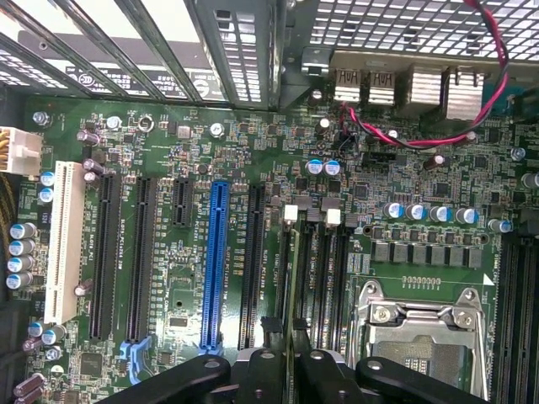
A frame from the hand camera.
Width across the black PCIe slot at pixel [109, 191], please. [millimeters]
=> approx. 12 millimetres
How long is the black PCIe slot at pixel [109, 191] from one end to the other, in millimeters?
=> approx. 91 millimetres
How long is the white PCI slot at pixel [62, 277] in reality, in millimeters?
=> approx. 86 millimetres
